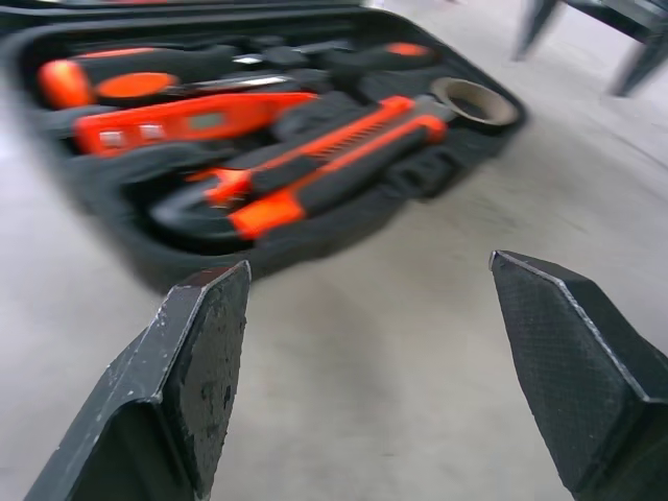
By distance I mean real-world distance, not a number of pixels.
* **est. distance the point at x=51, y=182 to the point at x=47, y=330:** 0.055 m
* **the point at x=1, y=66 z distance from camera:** 0.145 m
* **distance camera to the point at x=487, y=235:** 0.200 m
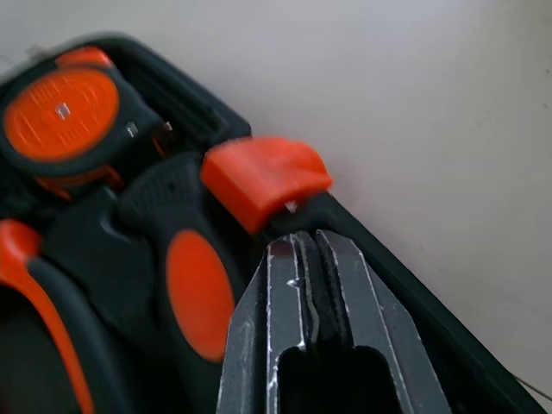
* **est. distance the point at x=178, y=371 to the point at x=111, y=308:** 0.030 m
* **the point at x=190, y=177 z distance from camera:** 0.122 m
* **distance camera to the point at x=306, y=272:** 0.072 m
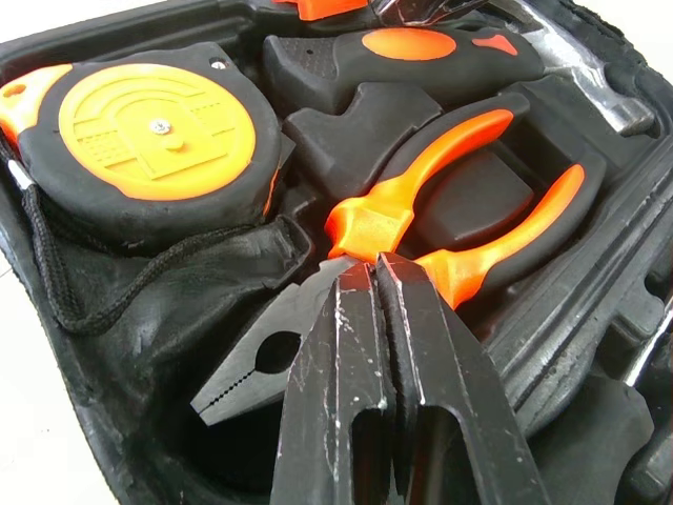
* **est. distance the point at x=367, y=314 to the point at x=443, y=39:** 0.122 m
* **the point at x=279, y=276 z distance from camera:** 0.101 m
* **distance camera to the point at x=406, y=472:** 0.064 m
